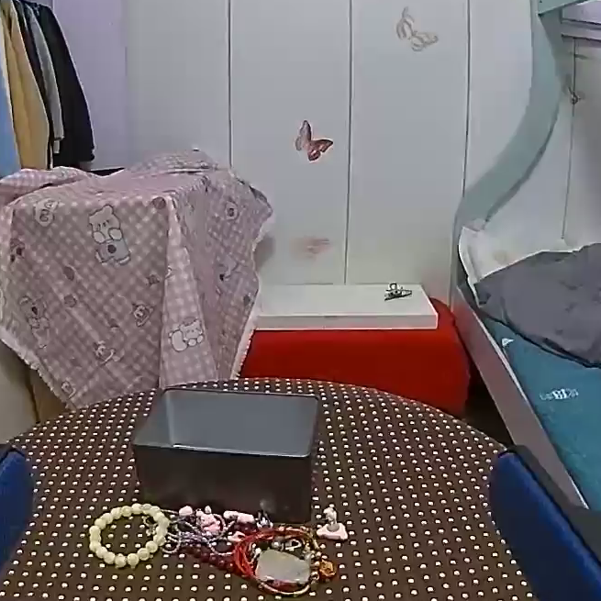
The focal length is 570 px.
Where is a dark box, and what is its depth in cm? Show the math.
Pixel: (231, 450)
Edge pixels: (133, 444), (312, 460)
Span in the image = √((312 - 133)² + (460 - 444)²) = 180 px
Real span ≈ 13.9 cm
Distance from the camera = focal length × real span / span in the image = 570 × 13.9 / 180 = 44.0 cm
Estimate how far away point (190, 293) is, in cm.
119.6
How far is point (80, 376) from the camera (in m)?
1.308
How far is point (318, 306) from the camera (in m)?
1.767
